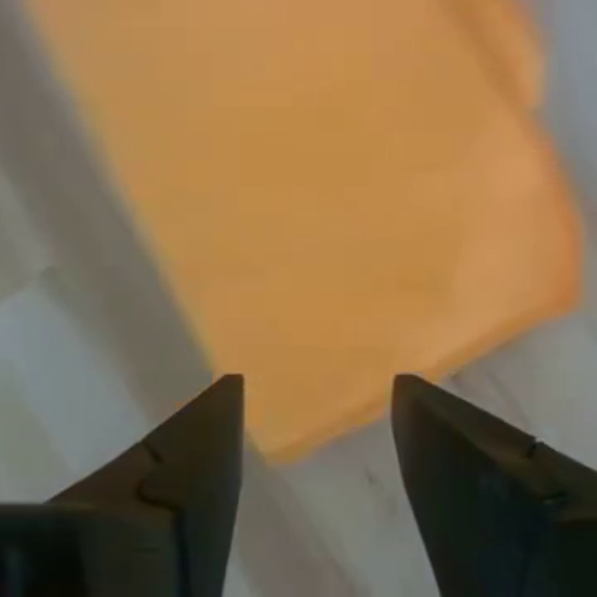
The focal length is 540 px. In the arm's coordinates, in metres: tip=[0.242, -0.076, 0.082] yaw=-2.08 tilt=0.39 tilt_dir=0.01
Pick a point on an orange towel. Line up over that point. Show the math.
Orange towel: pixel (325, 151)
Spot straight below the gripper: (347, 345)
Offset right in the image ≈ -0.008 m
Offset up in the image ≈ 0.074 m
Image right, in the arm's axes = (cos(yaw), sin(yaw)) = (cos(-2.08), sin(-2.08)) = (-0.487, -0.873)
Image up, in the arm's axes = (-sin(yaw), cos(yaw)) = (0.873, -0.487)
Move = offset right · image right + offset up · image up = -0.008 · (-0.487, -0.873) + 0.074 · (0.873, -0.487) = (0.068, -0.029) m
Goal = tip + move = (0.242, -0.076) + (0.068, -0.029) = (0.310, -0.105) m
Distance to move = √(0.068² + (-0.029)²) = 0.074 m
Lined up already (within 0.02 m)? 0.074 ≥ 0.02, so no
